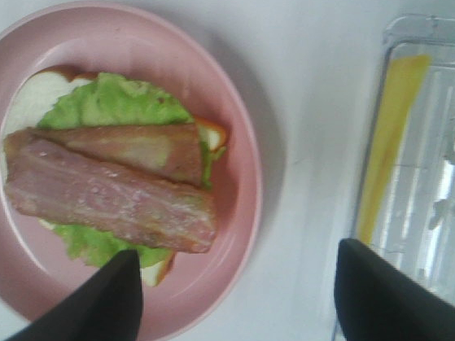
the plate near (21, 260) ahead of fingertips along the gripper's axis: 6 inches
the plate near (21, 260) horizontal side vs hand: left
